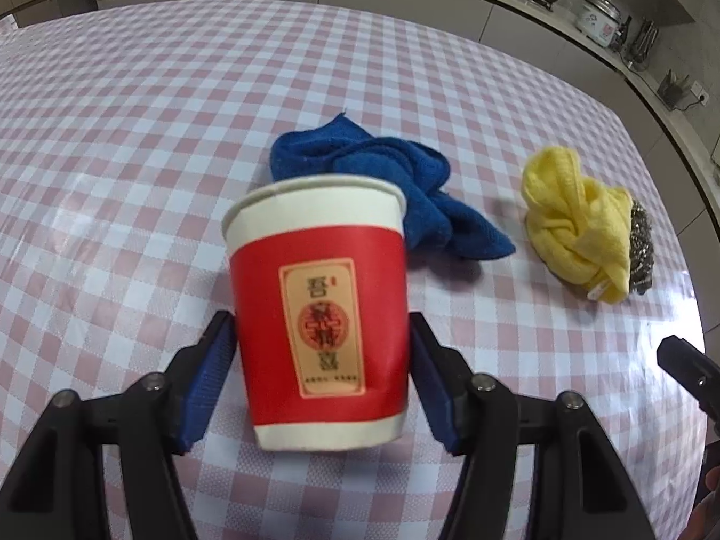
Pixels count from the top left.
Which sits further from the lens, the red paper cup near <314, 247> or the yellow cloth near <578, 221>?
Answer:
yellow cloth
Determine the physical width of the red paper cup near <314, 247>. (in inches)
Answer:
2.0
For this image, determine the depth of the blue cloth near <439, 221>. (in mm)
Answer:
138
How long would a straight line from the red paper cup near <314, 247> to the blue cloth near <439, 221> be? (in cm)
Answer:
7.6
